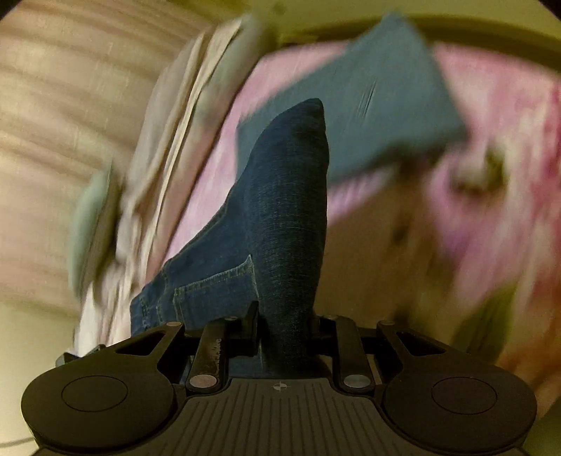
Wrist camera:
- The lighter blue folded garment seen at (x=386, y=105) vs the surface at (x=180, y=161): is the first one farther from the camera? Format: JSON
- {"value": false}
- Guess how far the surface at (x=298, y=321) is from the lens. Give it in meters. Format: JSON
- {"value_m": 0.105}
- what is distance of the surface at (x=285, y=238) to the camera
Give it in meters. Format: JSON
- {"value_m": 0.111}
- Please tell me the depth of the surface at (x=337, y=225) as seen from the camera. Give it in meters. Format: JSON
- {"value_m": 0.288}
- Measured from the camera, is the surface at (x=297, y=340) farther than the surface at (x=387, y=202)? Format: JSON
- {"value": false}
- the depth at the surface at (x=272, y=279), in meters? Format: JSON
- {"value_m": 0.110}
